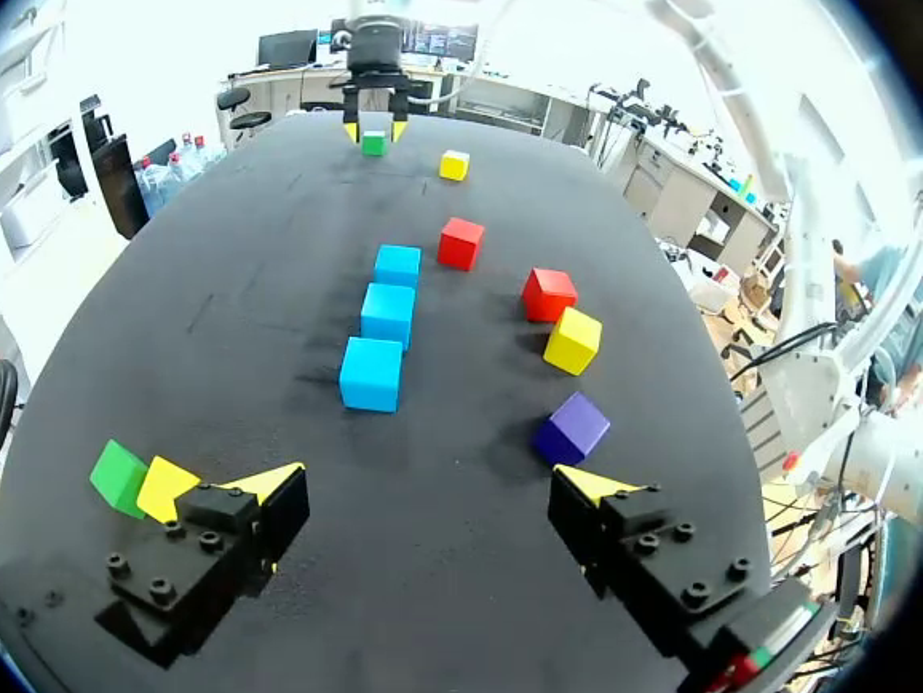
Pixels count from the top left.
- If the photo were rotated 180 degrees, would the red cube @ [548, 293] be to the left or right of the blue cube @ [371, 368]?
A: right
B: left
- B
- Suppose the image is rotated 180 degrees. Which of the red cube @ [548, 293] or the purple cube @ [574, 431] would end up nearer the top edge?
A: the red cube
B: the purple cube
- B
- If a robot sorting these two by position mixed up its rule and ordered them right-to-left instead of left-to-right, which comes first, the purple cube @ [574, 431] or the blue cube @ [371, 368]?
A: the purple cube
B: the blue cube
- A
